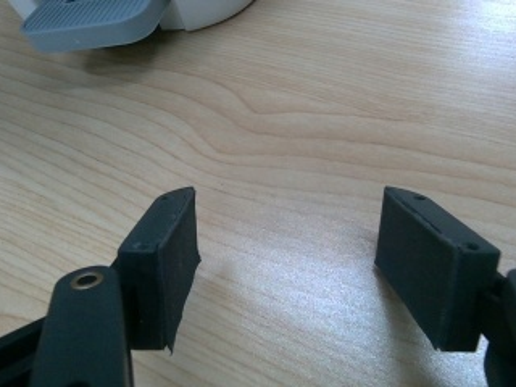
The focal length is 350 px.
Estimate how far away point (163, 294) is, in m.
0.07
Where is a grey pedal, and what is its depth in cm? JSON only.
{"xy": [68, 24], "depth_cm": 16.1}
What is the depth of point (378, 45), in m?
0.17
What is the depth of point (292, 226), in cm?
12.1
